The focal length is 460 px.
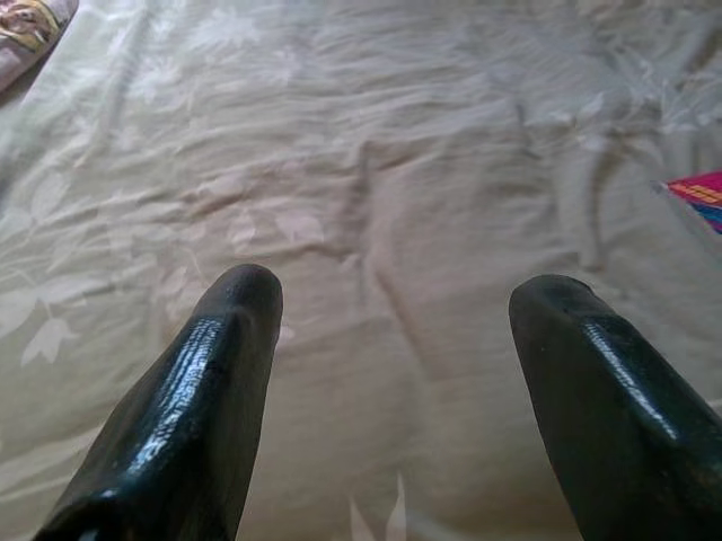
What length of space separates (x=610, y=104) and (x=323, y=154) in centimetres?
25.8

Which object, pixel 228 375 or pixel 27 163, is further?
pixel 27 163

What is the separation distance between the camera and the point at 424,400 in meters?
0.252

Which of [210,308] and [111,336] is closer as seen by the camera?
[210,308]

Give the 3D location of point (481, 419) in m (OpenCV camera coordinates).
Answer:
(0.064, 0.080, 0.244)

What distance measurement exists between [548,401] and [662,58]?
0.500m

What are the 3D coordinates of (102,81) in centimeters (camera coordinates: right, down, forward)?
(-25.8, -18.8, 45.0)

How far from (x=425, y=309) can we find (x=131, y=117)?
12.86 inches

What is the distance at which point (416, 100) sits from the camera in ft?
1.356

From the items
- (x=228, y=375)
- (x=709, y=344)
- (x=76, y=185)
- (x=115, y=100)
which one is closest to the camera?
(x=228, y=375)

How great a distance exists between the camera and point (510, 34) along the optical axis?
48.2 cm

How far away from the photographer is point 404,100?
16.32 inches

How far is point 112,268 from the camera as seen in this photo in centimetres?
31.3

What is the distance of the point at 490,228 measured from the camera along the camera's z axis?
32.0 cm

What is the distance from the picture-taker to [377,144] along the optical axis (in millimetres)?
379

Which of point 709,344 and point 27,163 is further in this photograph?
point 27,163

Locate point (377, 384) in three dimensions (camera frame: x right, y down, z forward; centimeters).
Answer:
(0.9, 6.5, 25.8)

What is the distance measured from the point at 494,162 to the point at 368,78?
0.537ft

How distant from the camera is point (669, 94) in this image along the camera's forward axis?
40.4cm

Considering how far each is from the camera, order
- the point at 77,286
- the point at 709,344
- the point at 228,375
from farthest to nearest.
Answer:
1. the point at 77,286
2. the point at 709,344
3. the point at 228,375

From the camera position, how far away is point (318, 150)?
378mm

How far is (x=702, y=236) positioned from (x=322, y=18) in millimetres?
438

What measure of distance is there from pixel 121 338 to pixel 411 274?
186 millimetres
